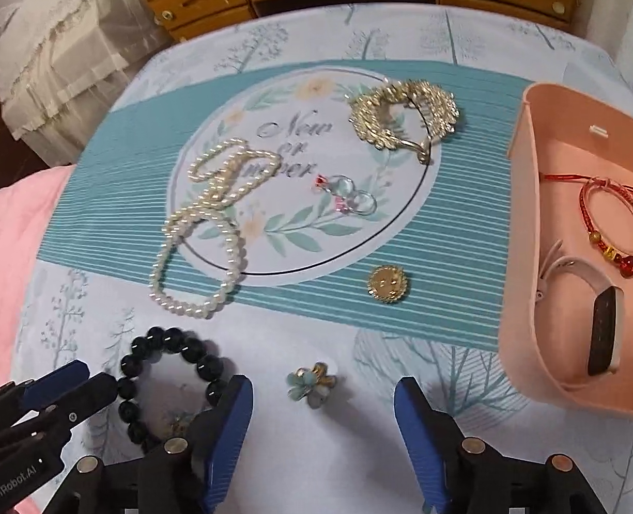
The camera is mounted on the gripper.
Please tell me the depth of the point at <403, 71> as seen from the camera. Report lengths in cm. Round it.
approximately 23 cm
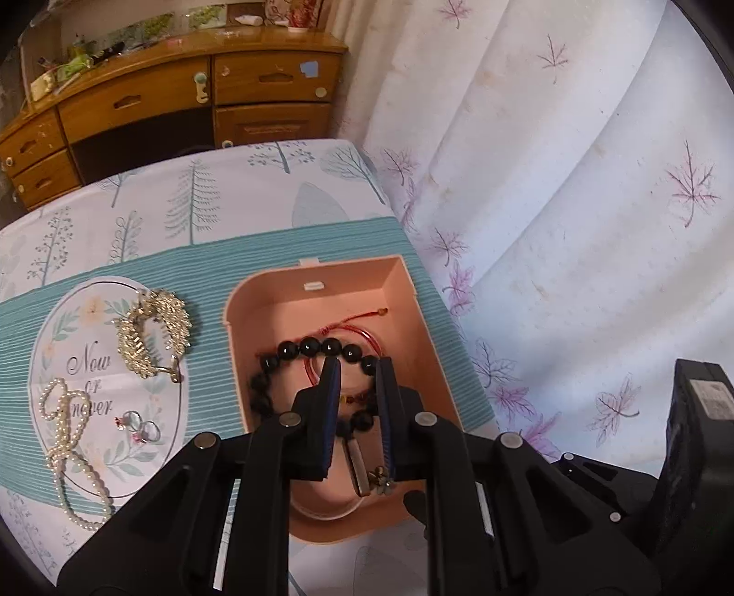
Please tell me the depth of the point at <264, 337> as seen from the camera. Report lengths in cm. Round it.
approximately 20 cm
